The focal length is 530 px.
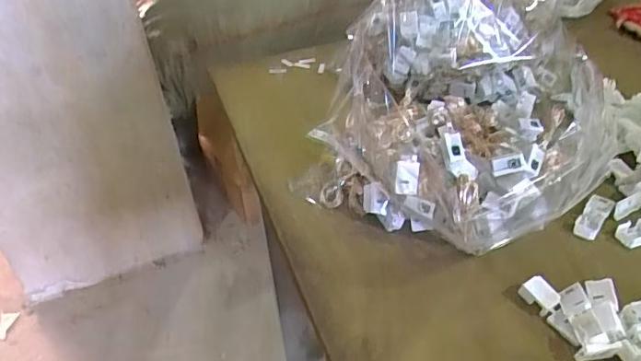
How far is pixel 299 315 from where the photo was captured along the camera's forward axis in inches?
36.38

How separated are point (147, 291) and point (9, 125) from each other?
1.684 feet

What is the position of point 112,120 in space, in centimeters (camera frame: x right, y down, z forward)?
(-41.6, -12.1, 105.6)

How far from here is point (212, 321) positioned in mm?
1202

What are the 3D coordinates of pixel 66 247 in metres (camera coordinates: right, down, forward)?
(-0.560, 0.147, 1.162)

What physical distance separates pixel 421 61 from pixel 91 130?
74.9 centimetres

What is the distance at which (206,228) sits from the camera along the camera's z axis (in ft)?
4.698

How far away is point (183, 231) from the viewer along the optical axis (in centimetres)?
127.9

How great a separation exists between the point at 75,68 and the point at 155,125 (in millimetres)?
210

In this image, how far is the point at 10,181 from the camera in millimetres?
1029

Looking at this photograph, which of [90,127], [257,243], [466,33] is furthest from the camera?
[257,243]

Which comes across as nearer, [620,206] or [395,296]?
[395,296]

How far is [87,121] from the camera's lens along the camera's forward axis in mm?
1031

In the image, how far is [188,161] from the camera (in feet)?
4.953

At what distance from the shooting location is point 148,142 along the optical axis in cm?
113.3

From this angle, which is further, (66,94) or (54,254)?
(54,254)

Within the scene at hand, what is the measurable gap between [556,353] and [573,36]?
49.6 centimetres

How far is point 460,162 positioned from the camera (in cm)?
41.4

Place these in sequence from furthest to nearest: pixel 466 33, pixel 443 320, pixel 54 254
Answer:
1. pixel 54 254
2. pixel 466 33
3. pixel 443 320

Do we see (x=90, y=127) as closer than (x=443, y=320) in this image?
No

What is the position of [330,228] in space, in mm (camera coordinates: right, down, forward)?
(9, 43, 464)

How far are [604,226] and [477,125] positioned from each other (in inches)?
5.29

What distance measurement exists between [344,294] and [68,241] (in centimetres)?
94.5
